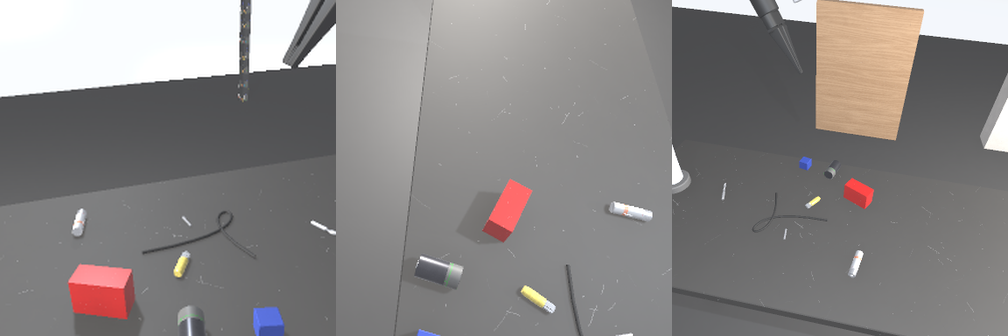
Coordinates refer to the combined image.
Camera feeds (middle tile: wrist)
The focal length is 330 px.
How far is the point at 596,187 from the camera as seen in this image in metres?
0.599

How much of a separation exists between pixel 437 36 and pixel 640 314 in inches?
24.76

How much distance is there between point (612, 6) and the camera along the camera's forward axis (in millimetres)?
884

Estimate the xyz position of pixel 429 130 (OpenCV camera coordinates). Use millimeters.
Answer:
(-132, -66, 574)

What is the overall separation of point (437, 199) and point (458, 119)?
0.546ft

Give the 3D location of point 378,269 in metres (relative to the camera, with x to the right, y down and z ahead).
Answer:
(-0.423, 0.342, 1.046)

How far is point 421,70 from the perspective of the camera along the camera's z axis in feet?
4.981

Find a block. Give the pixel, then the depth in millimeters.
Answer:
(507, 211), 477 millimeters

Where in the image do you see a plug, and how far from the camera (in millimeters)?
(537,299), 464 millimeters

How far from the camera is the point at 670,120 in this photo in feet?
5.667

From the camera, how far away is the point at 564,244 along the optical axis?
530mm

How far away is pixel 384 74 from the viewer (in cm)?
145.8

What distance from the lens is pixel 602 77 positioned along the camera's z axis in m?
0.744

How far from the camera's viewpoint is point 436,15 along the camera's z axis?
72.5cm

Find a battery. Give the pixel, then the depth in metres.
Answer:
[439, 272], 0.428 metres
